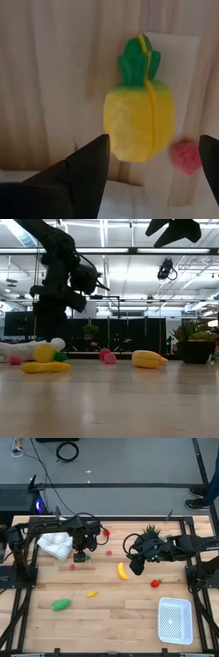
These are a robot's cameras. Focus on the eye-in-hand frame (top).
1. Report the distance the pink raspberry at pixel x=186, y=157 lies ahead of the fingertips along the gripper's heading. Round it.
About 5 centimetres along the axis.
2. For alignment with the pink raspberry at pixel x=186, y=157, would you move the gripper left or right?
Confirmed: right.
